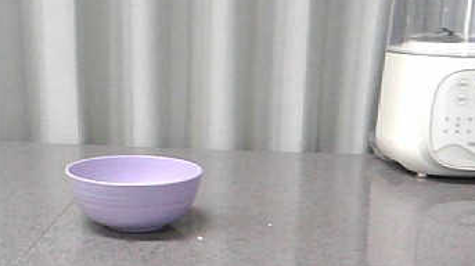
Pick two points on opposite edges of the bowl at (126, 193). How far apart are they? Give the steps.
Actual size ≈ 11.5 cm
Edge pixels: (74, 193), (195, 193)
Size in pixels = 195 - 74 = 121 px
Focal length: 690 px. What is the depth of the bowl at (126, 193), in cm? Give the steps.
Depth = focal length · actual size / size in pixels = 690 · 11.5 / 121 = 65.6 cm
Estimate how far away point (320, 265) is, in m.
0.616
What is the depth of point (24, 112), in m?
1.156
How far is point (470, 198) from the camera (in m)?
0.872
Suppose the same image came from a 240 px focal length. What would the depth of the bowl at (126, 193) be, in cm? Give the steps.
Depth = focal length · actual size / size in pixels = 240 · 11.5 / 121 = 22.8 cm
